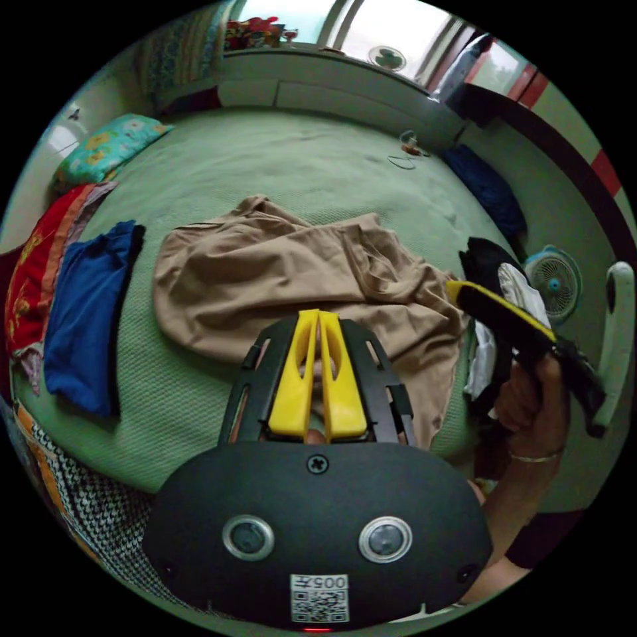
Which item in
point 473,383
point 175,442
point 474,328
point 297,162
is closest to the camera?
point 175,442

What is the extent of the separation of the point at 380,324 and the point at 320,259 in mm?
154

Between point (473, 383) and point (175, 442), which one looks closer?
point (175, 442)

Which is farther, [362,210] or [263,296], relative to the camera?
[362,210]

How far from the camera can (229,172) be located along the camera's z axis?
1.222 feet

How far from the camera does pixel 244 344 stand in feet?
0.811

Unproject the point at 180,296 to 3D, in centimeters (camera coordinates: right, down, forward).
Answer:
(-21.3, -3.9, 22.9)

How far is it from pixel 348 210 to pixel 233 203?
0.271 m

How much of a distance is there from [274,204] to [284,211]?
0.030 metres

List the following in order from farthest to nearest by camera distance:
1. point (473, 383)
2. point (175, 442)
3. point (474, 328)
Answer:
1. point (474, 328)
2. point (473, 383)
3. point (175, 442)

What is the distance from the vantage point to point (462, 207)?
65.1 centimetres

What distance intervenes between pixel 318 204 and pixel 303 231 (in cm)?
13.9

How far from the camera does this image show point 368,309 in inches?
12.22

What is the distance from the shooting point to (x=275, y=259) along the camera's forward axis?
270 mm

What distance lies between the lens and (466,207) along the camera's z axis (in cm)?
67.8

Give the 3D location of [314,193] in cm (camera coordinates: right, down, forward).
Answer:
(-2.0, -32.7, 40.4)

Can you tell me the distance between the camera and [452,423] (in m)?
0.295

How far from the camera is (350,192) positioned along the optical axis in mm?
441

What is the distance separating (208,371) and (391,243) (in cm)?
42.9

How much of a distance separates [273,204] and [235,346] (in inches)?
11.57

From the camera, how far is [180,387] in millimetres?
230

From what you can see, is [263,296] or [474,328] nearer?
[263,296]

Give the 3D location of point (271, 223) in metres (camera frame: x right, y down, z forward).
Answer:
(-0.093, -0.181, 0.304)
